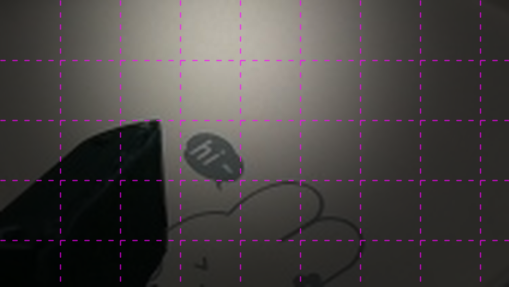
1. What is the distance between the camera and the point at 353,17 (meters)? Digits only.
0.303
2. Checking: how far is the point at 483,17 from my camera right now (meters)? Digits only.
0.289
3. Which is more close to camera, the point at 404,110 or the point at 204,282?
point at 204,282
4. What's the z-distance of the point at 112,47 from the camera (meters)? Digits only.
0.306
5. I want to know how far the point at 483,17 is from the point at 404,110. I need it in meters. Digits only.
0.085
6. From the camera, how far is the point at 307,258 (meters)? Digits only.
0.196
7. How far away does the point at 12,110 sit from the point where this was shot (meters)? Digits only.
0.278
